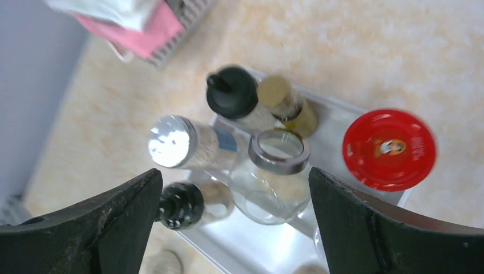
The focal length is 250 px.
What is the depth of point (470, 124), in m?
0.28
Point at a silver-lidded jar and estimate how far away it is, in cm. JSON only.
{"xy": [189, 145], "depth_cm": 25.4}
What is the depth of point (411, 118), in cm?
18.9
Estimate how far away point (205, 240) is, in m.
0.40
